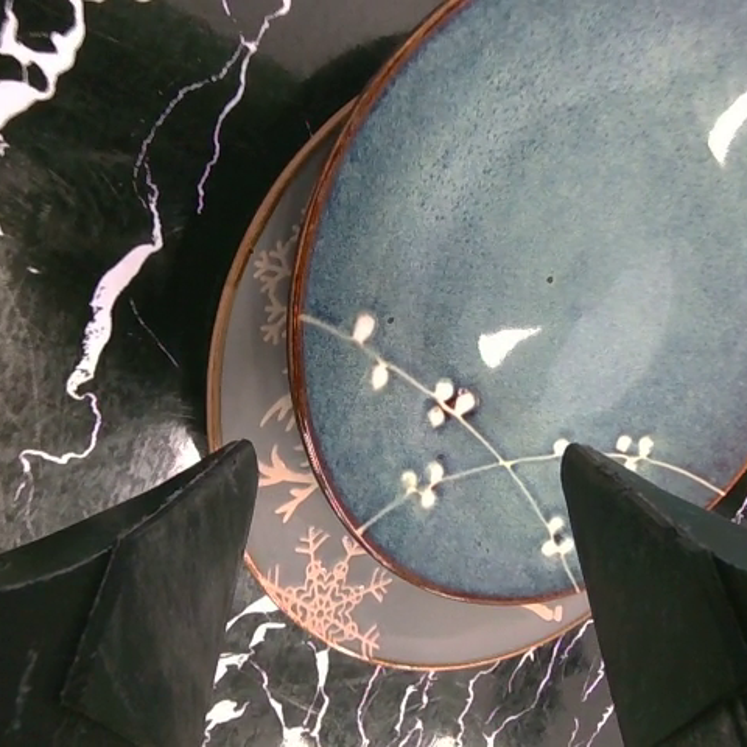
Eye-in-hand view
Would you say the blue-grey plate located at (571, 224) is left or right of the gripper?
right

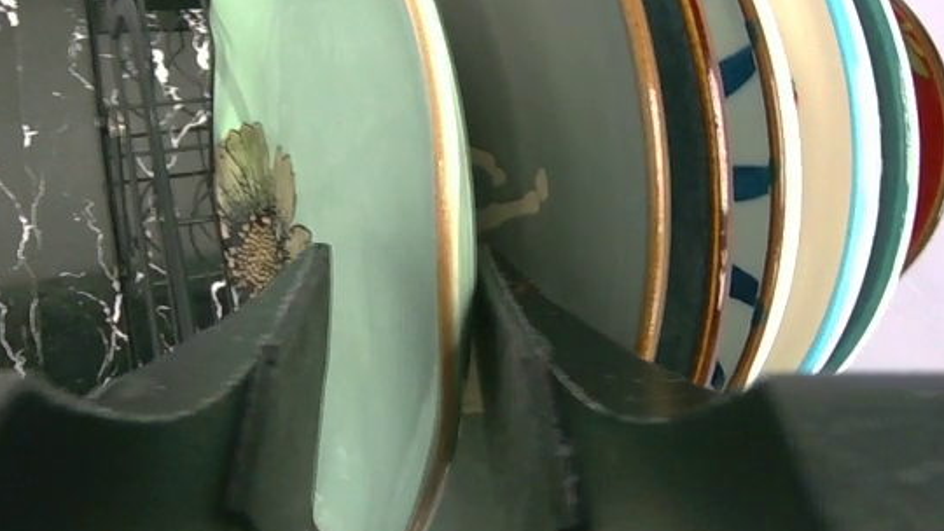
Would you say the plate located at (341, 152) is left or right of the gripper?
left

